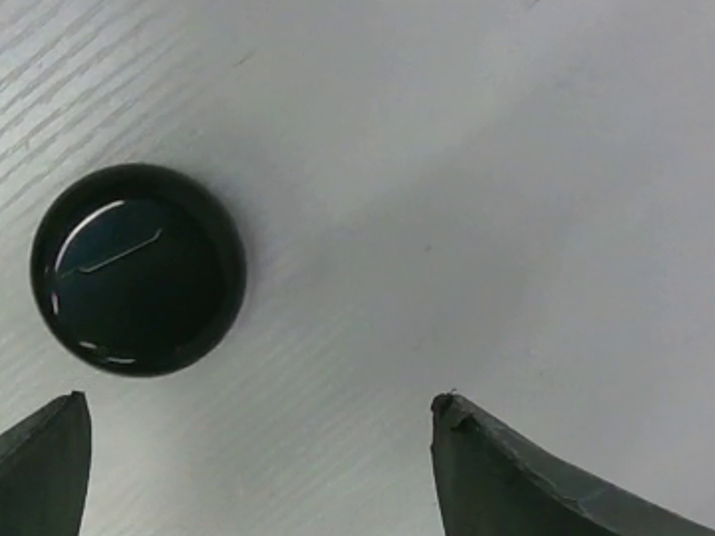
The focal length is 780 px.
<question>What is the distance between the camera and point column 320, row 225 in millimetres?</question>
<answer>about 189 millimeters</answer>
<question>Tell me the distance from the viewpoint to point column 549, row 288. In millimetres, please.</question>
<answer>about 201 millimeters</answer>
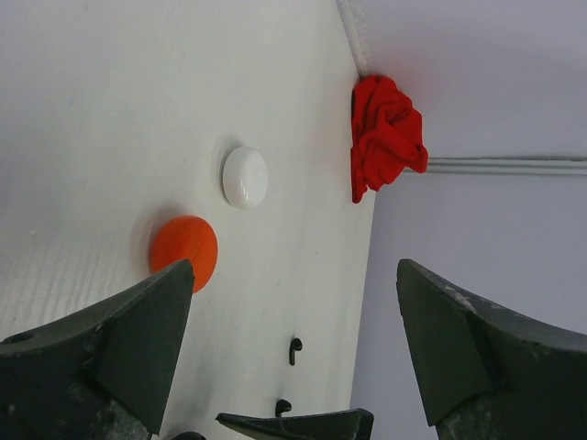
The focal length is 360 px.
<question>What is the distance between the camera and point column 513, row 84 in millimetres?</question>
<answer>about 592 millimeters</answer>
<question>Tell me the distance from the viewpoint to point column 218, row 401. In millimetres, please.</question>
<answer>about 285 millimeters</answer>
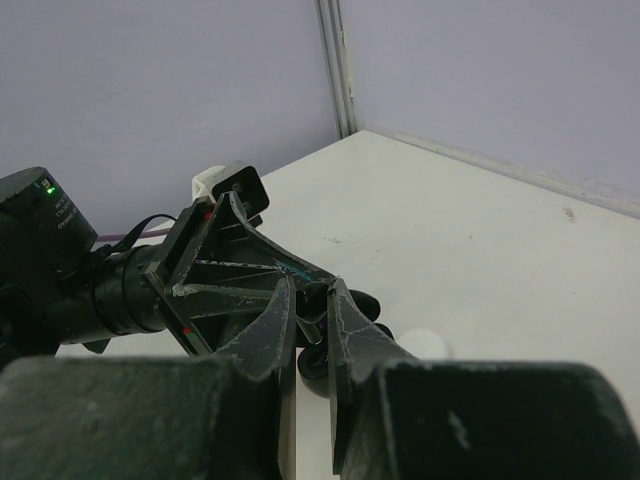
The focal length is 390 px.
<question>What is the distance between the camera and point column 4, row 197 in millimetres?</question>
<answer>about 204 millimeters</answer>
<question>Tell me the distance from the viewpoint to point column 223, row 53. In millimetres, please.</question>
<answer>about 651 millimeters</answer>
